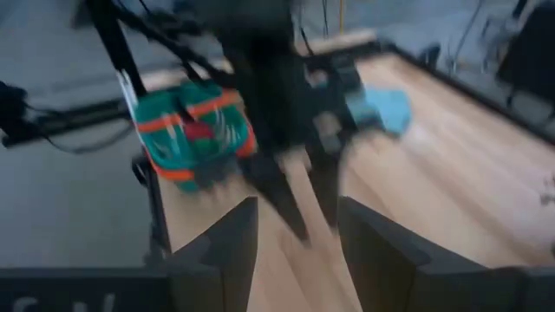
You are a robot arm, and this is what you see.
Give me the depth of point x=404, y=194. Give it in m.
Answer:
Roughly 0.478 m
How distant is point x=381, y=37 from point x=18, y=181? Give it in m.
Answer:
Roughly 1.949 m
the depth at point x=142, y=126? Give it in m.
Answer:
Roughly 0.436 m
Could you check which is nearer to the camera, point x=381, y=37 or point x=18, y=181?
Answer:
Point x=381, y=37
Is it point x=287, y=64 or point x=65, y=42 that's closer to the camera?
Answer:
Point x=287, y=64
